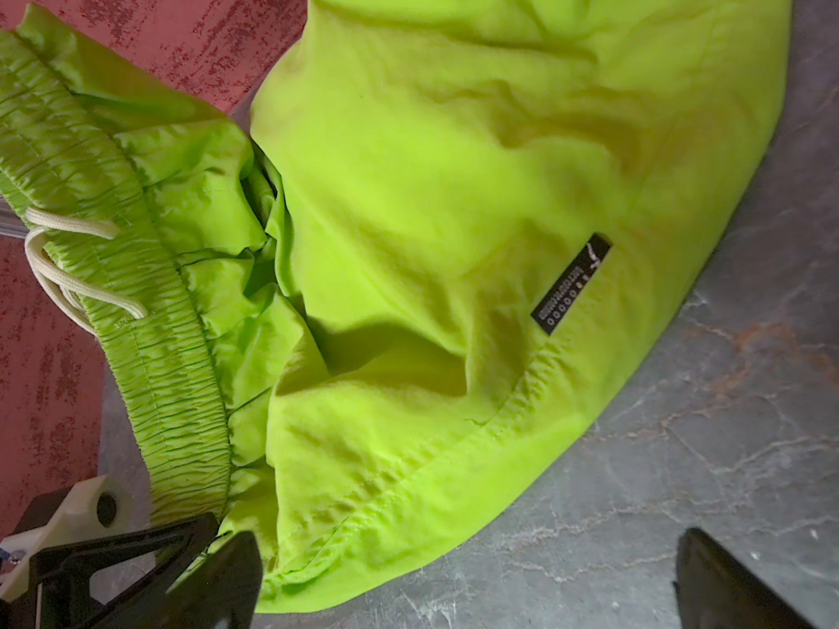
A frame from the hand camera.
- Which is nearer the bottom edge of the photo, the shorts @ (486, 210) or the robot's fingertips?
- the robot's fingertips
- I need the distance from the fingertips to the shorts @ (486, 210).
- about 5.2 inches
